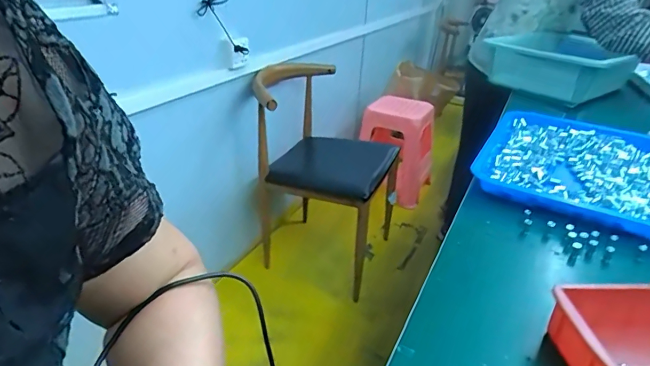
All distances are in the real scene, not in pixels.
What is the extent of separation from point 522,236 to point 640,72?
1.16m

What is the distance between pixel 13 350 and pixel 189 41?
122.5 centimetres

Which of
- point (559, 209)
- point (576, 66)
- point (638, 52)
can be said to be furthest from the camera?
point (638, 52)

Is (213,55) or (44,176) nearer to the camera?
(44,176)

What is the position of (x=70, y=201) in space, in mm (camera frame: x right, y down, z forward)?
(-104, 8, 174)

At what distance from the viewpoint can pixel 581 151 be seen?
81.7 centimetres

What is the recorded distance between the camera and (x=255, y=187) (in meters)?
1.55

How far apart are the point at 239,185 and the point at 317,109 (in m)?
1.26

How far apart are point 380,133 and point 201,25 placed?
1.23 metres

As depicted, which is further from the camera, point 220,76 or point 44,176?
point 220,76

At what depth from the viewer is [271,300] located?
1608 mm

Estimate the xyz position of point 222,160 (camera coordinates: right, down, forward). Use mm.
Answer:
(-376, -81, 1557)

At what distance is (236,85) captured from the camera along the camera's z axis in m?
1.47

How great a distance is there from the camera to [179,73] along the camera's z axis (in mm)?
1257

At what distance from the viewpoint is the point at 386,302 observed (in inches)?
63.55

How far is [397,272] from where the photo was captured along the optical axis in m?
1.80

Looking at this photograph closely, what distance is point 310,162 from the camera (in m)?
1.92

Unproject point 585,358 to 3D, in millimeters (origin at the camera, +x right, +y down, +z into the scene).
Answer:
(214, 145, 350)

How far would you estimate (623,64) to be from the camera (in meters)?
1.16

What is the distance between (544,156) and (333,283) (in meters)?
1.12

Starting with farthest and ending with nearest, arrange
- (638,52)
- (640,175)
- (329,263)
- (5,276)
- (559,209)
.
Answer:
(329,263) → (638,52) → (640,175) → (559,209) → (5,276)

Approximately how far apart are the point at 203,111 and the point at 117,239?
1.38 metres

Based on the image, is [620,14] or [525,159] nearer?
[525,159]
